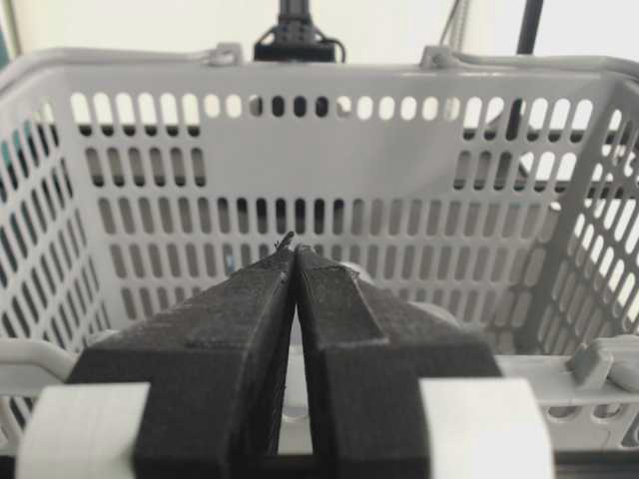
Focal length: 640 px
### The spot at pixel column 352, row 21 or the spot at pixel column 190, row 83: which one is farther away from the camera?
the spot at pixel column 352, row 21

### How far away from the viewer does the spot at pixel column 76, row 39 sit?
1.144 m

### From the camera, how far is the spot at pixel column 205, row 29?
1.121 m

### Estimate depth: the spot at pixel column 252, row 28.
1.118 m

